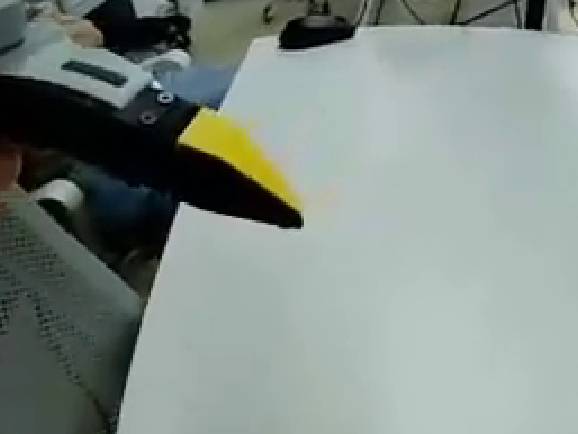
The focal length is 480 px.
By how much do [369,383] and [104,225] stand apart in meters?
0.857

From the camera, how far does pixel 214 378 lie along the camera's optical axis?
0.240 metres

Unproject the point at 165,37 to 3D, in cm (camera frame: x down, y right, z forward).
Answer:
(-136.2, -91.5, 325.8)

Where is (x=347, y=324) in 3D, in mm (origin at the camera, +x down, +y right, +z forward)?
(58, 32, 252)

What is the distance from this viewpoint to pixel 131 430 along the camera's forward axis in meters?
0.224

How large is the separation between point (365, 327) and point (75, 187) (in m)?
0.811

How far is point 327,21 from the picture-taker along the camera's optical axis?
610mm

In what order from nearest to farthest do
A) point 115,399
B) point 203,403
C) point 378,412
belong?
point 378,412
point 203,403
point 115,399

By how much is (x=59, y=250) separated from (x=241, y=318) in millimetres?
118

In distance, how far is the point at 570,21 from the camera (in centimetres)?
309.0

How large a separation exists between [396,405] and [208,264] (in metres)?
0.158

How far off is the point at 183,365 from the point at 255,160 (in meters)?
0.148

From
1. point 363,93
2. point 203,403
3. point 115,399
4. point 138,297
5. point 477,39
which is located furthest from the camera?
point 477,39

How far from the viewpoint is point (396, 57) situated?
1.801 feet

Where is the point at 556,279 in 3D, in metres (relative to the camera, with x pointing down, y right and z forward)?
(0.031, 0.159, 0.252)

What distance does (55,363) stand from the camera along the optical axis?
0.773ft

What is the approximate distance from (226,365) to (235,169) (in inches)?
5.40

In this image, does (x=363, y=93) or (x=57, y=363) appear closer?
(x=57, y=363)

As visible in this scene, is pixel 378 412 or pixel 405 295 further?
pixel 405 295

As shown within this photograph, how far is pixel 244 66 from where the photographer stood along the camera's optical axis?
59.1 cm

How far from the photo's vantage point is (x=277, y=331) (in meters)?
0.257

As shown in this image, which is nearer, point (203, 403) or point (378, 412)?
point (378, 412)

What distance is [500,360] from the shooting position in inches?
8.56
